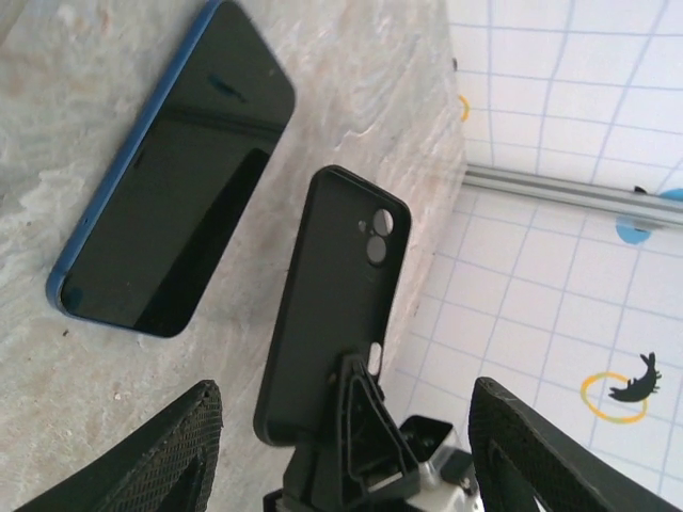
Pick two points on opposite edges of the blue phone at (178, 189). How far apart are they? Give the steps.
Actual size: about 14.6 cm
Edge pixels: (104, 323), (263, 40)
Size in pixels = sqrt((263 - 104)^2 + (323 - 40)^2) = 325 px
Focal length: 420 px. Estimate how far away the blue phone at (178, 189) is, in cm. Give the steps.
Distance = focal length * actual size / size in pixels = 420 * 14.6 / 325 = 18.9 cm
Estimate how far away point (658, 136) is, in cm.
51.4
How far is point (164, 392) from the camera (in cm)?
21.7
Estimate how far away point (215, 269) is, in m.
0.21
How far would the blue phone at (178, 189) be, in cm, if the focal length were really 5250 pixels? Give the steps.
Distance = focal length * actual size / size in pixels = 5250 * 14.6 / 325 = 235.8 cm
